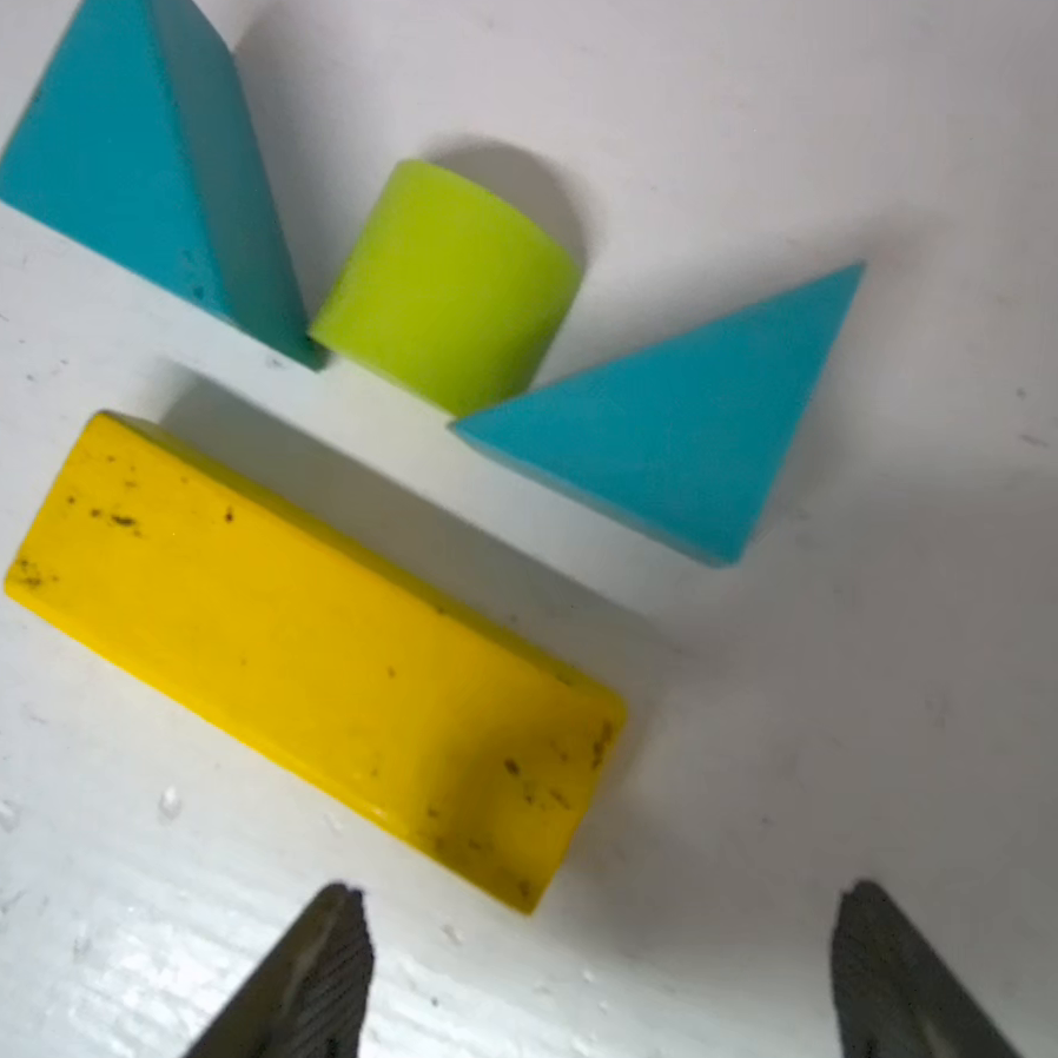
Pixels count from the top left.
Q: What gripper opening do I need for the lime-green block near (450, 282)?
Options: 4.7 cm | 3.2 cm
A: 3.2 cm
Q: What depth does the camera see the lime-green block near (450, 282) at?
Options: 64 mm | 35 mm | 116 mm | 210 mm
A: 116 mm
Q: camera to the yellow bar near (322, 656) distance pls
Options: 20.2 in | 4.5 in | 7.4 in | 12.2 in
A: 4.5 in
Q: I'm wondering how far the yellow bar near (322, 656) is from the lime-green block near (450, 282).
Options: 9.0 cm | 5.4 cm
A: 5.4 cm
